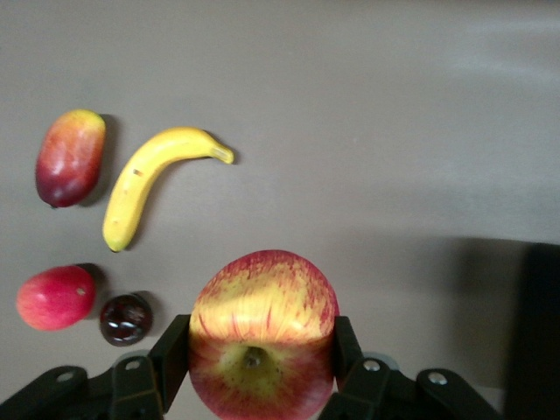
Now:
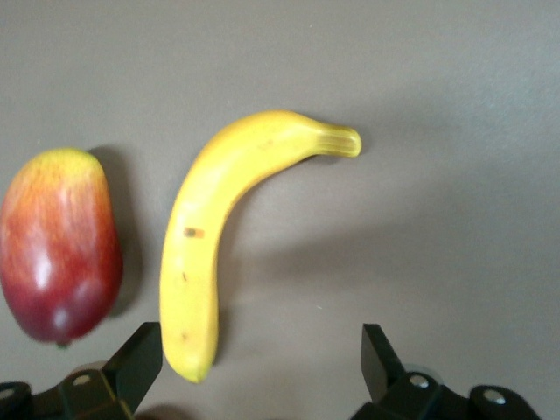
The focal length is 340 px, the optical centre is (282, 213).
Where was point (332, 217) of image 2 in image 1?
[212, 191]
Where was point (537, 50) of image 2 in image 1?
[332, 144]
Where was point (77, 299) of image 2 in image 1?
[69, 186]
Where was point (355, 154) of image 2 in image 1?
[228, 162]
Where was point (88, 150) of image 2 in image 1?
[101, 114]
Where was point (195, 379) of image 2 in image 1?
[114, 248]
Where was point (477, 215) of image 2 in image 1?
[283, 214]
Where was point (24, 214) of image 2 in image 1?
[59, 135]
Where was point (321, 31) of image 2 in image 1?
[236, 98]
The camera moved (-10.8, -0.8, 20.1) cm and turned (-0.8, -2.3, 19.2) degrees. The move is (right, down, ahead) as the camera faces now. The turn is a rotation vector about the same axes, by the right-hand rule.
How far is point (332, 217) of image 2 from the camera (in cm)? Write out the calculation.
Same point in image 1: (212, 191)
Lens distortion: small
Corrected for the turn = (212, 191) rotated by (0.8, 2.3, -19.2) degrees = (222, 208)
Parallax in x = 222 − 332 = -110 px
Pixels from centre = 222 − 282 = -60 px
Depth = (focal length × move right − pixels from centre × move ahead) ÷ parallax = (340 × (-10.8) − (-60) × 20.1) ÷ (-110) = (-3672 − (-1206)) ÷ (-110) = -2466 ÷ (-110) = 22.4 cm
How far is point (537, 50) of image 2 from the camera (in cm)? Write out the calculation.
Same point in image 1: (332, 144)
Lens distortion: small
Corrected for the turn = (332, 144) rotated by (0.8, 2.3, -19.2) degrees = (319, 124)
Parallax in x = 319 − 537 = -218 px
Pixels from centre = 319 − 282 = 37 px
Depth = (focal length × move right − pixels from centre × move ahead) ÷ parallax = (340 × (-10.8) − 37 × 20.1) ÷ (-218) = (-3672 − 743.7) ÷ (-218) = -4415.7 ÷ (-218) = 20.3 cm
